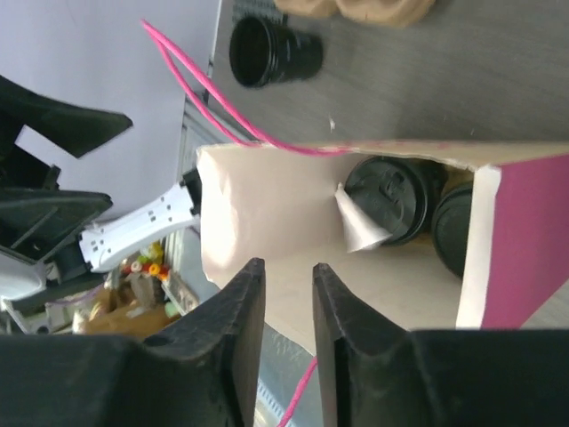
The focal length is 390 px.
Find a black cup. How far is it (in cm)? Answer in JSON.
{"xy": [276, 52], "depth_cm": 46.3}
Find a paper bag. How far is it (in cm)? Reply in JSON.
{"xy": [270, 213], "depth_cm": 34.6}
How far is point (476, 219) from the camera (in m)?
0.16
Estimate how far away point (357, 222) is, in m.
0.38
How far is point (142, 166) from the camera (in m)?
0.85
